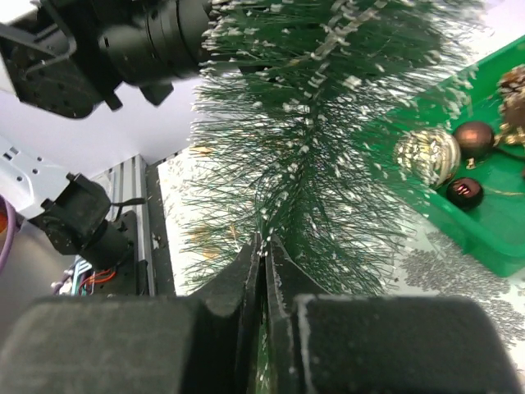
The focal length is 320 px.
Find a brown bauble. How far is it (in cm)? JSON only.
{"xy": [474, 135], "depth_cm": 38.3}
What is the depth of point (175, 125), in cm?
72.8
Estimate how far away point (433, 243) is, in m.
0.351
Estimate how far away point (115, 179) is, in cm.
69.8
